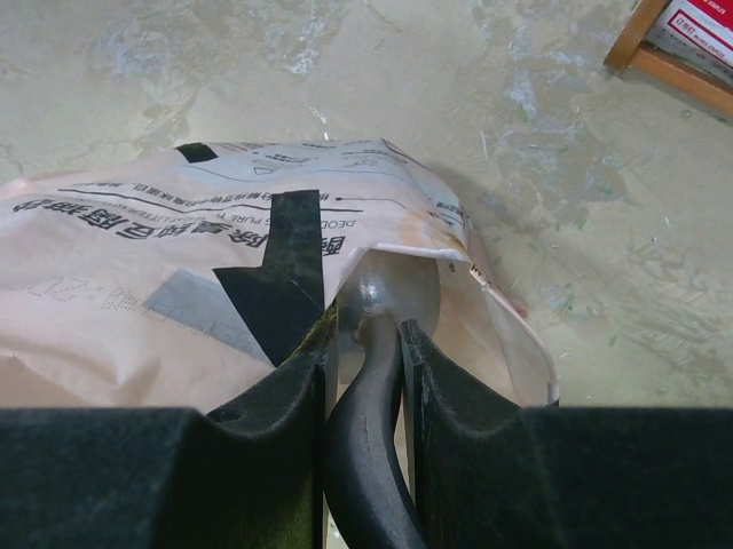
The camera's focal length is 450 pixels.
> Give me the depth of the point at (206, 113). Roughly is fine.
36cm, roughly.
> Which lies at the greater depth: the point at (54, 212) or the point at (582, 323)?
It would be the point at (582, 323).
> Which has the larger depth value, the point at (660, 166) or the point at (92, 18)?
The point at (92, 18) is farther.
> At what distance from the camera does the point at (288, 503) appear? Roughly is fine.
Depth: 6cm.
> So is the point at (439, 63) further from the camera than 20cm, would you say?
Yes.
